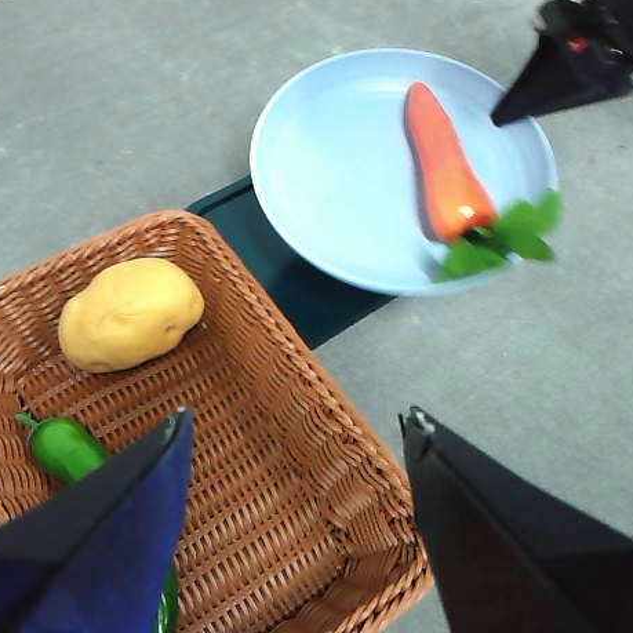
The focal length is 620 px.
Q: Determine the displacement, expressed in the gripper frame, that brings the fingertips to the plate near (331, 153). Answer in centimetres. Answer in JSON. Count left and up and forward as positive.
A: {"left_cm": -2.5, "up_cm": 0.5, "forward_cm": 42.7}
Q: Does the carrot appear on the left or right relative to the tool tip? Answer in JSON.
A: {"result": "right"}
Q: Which horizontal and vertical shift centers the end effector on the brown wicker basket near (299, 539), in centimetres? Answer in JSON. Positive means left and up.
A: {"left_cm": 0.1, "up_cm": -19.2}
Q: Is the green pepper near (66, 453) less than 20 cm away from the gripper tips or not? Answer in JSON.
A: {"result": false}
Q: Distance the end effector must still advance to draw even with the brown wicker basket, in centimetres? Answer in JSON.
A: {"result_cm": 19.6}
